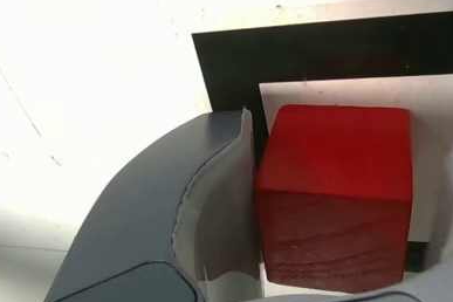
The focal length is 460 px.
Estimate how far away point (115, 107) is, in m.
0.165
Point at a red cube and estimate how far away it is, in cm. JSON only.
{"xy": [335, 171], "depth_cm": 12.0}
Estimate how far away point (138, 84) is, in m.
0.156
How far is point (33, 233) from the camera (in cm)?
23.3
